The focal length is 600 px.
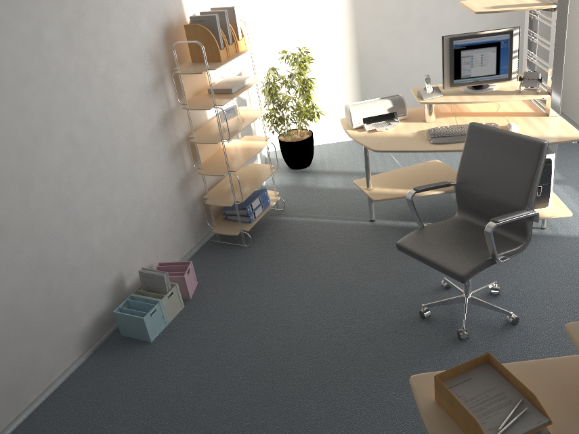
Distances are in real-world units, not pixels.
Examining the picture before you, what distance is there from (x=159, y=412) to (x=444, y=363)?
1.56 m

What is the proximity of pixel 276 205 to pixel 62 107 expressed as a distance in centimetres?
216

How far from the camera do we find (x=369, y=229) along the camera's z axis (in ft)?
15.0

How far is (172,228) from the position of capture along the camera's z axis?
4393 millimetres

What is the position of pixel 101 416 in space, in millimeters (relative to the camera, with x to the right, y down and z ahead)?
(-1020, 1086, 3268)

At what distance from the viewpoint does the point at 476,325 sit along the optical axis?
11.4ft

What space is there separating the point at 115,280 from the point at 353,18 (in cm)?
331

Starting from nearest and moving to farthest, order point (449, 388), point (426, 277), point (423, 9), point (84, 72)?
point (449, 388)
point (84, 72)
point (426, 277)
point (423, 9)

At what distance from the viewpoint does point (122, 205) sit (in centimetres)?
390

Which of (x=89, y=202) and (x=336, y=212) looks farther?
(x=336, y=212)

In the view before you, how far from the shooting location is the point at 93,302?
3753 millimetres

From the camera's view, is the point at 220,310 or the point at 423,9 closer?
the point at 220,310

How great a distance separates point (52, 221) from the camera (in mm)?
3403

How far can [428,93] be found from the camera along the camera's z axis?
4313mm

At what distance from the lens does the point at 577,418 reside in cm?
195

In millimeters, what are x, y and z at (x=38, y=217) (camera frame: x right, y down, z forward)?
(-1384, 0, 3312)

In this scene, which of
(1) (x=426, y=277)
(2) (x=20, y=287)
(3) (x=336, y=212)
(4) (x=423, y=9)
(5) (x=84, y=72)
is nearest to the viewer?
(2) (x=20, y=287)

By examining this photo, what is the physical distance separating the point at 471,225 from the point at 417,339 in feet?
2.41

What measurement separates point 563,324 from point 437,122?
166 centimetres

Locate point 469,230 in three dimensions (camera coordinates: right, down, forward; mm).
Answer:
(1033, 78, 3439)

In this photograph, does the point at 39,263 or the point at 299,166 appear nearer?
the point at 39,263

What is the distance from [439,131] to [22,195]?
8.69ft

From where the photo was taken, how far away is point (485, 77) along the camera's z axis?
423 centimetres
